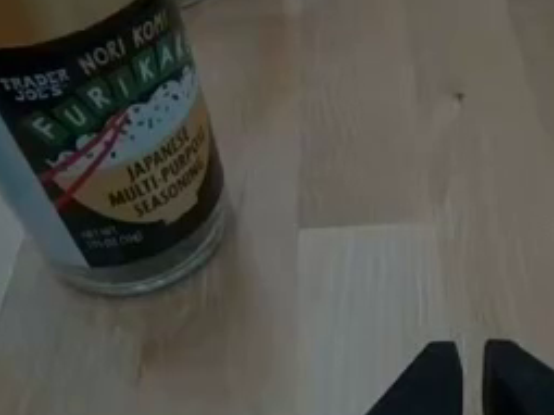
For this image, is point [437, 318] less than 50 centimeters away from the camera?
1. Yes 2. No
1
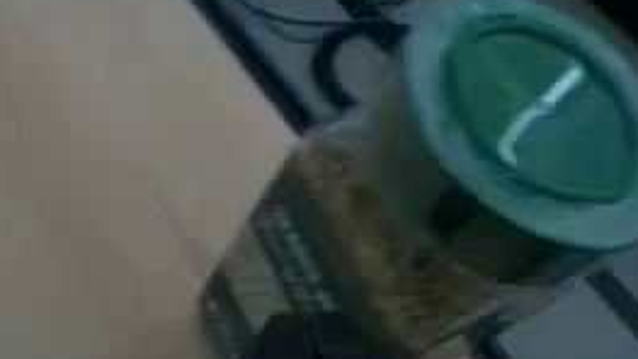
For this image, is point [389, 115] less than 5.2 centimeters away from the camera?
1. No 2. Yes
1
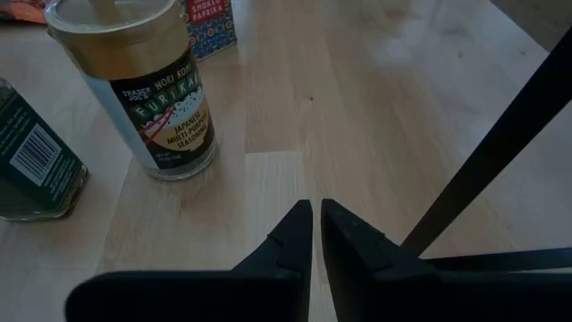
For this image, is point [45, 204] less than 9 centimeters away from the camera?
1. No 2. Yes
1
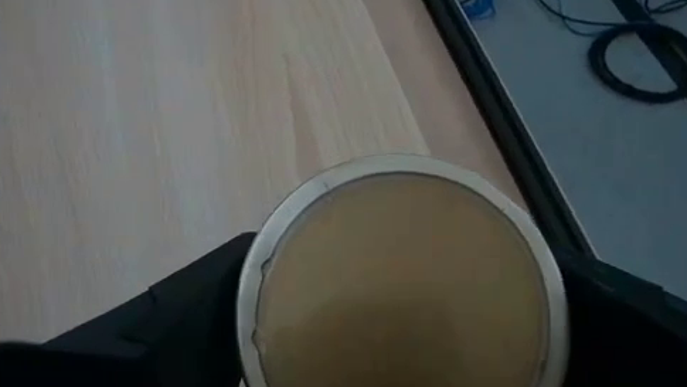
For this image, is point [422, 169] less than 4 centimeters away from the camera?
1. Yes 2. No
2
